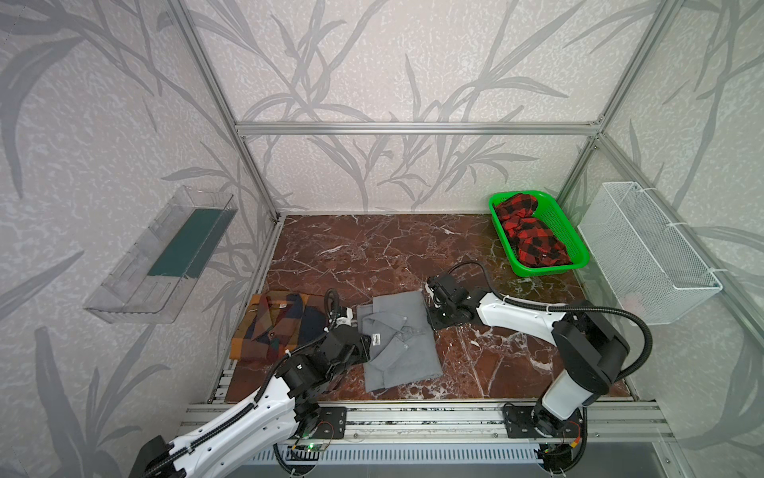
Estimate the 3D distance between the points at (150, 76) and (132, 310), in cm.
52.4
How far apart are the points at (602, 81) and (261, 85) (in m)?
1.03
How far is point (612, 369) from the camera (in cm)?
46.4
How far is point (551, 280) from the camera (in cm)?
104.5
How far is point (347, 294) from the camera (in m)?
1.01
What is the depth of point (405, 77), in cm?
87.2
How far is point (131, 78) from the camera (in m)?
0.62
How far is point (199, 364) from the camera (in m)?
0.83
